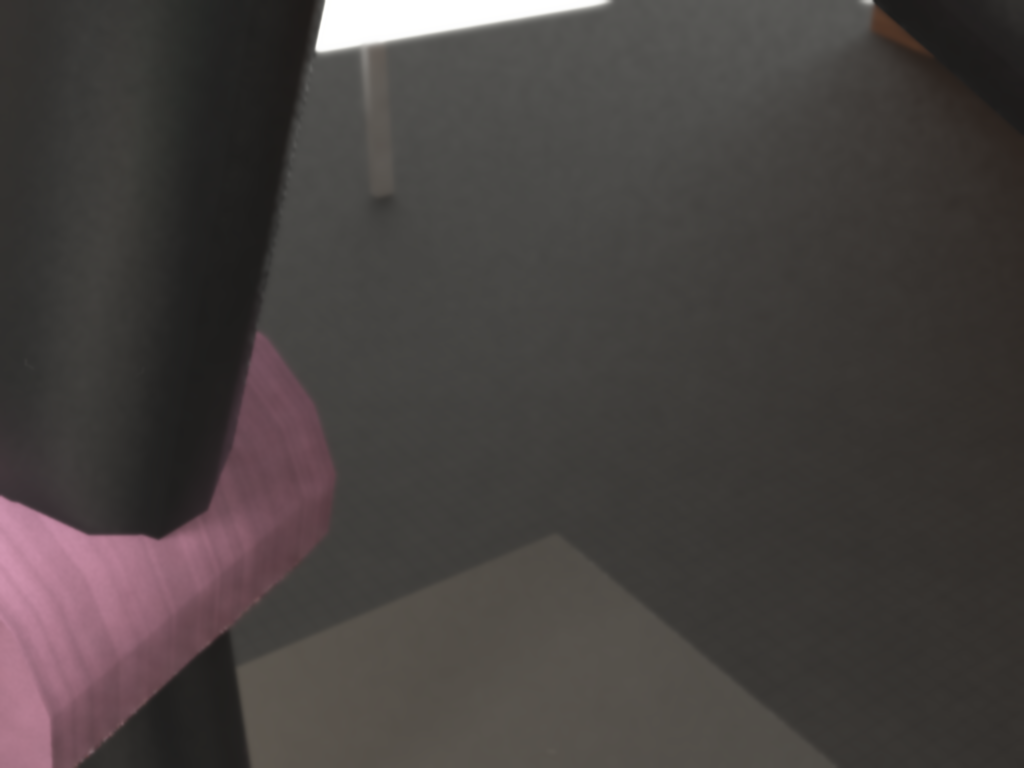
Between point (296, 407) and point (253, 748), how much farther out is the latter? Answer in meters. 0.190
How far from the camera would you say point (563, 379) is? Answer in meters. 2.565
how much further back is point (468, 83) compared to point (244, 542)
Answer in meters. 4.133
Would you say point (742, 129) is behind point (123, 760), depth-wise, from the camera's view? yes
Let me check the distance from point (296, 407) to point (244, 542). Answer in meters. 0.037
